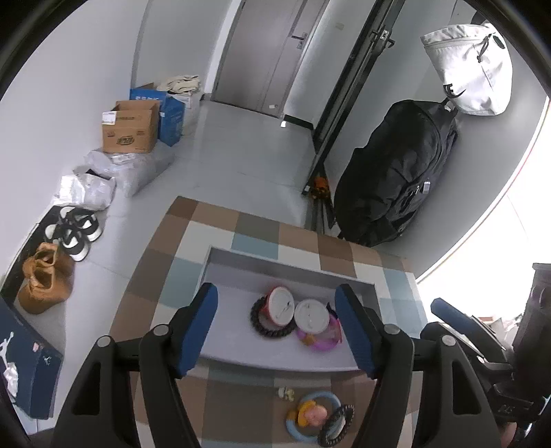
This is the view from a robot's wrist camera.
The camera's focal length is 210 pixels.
* **lens-to-grey open box near [241, 355] distance:** 0.180 metres.
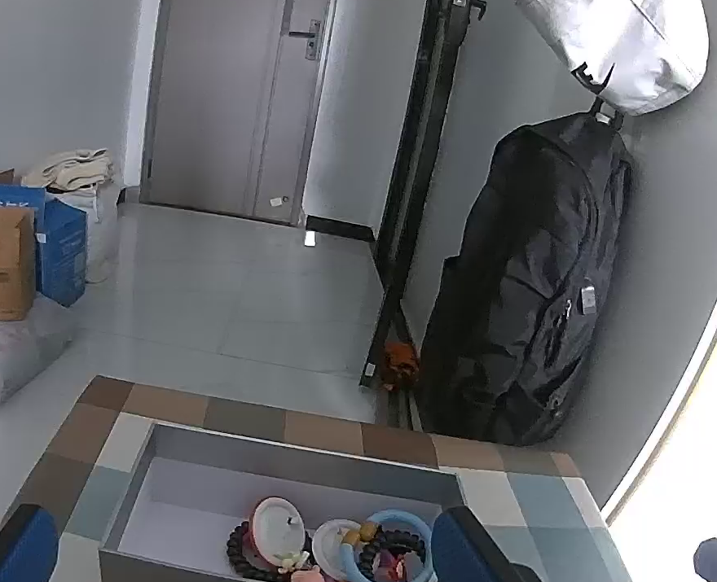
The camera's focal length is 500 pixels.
* **lens-to-point [232, 418] distance:** 0.374 metres.
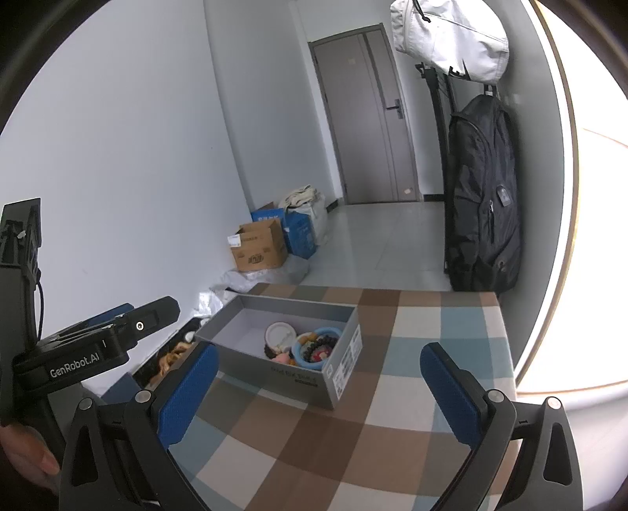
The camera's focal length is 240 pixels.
* **lens-to-checked tablecloth near [412, 326] distance:** 0.296 metres.
